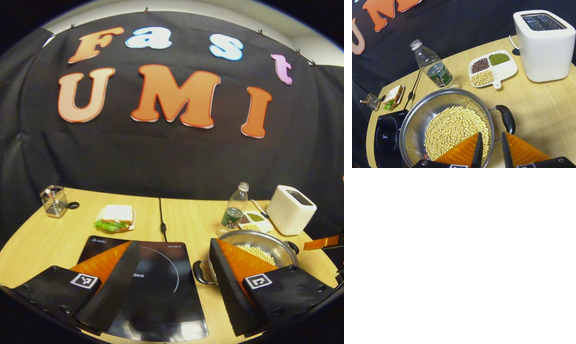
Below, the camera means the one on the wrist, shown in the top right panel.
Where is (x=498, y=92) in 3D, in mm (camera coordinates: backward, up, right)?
(-314, -28, 94)

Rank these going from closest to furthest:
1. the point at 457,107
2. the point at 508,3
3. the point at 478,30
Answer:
the point at 457,107 < the point at 508,3 < the point at 478,30

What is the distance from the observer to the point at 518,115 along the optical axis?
0.798 feet

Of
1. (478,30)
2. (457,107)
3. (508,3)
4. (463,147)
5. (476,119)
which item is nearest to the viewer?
(463,147)

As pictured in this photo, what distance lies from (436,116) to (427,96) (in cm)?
6.9

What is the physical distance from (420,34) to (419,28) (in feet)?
0.126

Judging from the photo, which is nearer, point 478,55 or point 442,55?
point 478,55

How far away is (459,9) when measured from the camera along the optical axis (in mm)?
451

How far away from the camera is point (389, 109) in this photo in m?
0.528

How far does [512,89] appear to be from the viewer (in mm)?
300

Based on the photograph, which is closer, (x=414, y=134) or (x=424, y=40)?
(x=414, y=134)

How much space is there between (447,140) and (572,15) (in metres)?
0.855

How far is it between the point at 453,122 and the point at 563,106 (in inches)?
10.78

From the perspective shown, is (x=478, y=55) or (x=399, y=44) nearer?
(x=478, y=55)

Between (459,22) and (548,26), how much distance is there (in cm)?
41.7

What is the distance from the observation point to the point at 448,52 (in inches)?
25.21

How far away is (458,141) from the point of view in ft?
0.834

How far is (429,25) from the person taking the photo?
51.5cm

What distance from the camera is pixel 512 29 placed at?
51.3cm

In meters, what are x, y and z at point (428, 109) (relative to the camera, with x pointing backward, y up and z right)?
(-0.337, -0.082, -0.108)

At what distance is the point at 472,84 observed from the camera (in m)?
0.360

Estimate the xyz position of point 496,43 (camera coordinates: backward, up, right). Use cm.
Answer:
(-50.3, 21.0, 14.3)

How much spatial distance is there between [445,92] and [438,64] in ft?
0.286
